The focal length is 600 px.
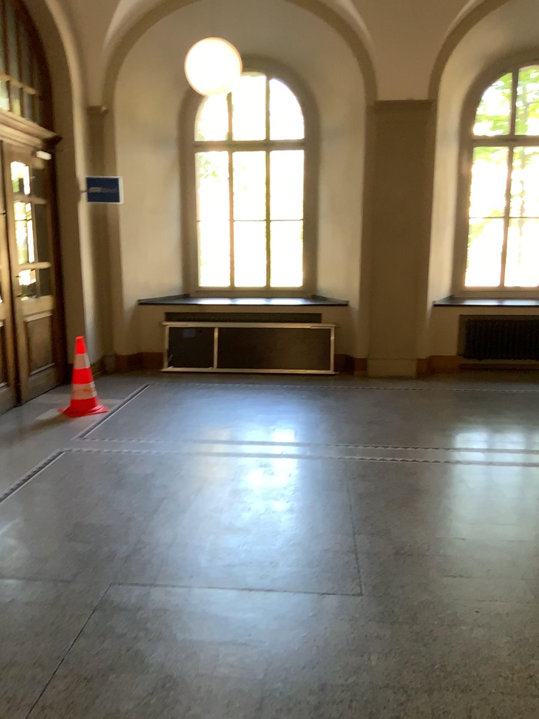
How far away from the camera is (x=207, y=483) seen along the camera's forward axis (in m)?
4.08

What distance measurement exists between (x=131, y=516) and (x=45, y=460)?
4.08ft

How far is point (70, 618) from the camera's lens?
2.61 metres

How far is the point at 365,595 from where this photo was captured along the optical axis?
2.78m

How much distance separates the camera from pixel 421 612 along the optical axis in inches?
104

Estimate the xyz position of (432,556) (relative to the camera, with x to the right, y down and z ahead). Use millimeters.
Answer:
(858, 1069, 3125)

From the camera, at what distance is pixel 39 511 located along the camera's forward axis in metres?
3.64

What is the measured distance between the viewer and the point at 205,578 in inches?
115

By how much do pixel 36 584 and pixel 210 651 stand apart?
1.01 meters

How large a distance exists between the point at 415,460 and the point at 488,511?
0.90m

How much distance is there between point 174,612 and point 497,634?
1.38 metres

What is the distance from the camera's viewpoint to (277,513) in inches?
142

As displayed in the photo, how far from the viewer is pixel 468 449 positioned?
476cm

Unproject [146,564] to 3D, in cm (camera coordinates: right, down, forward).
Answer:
(-62, 108, 305)

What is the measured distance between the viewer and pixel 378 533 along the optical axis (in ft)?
11.1

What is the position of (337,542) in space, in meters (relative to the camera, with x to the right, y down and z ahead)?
(0.38, 1.04, 3.28)
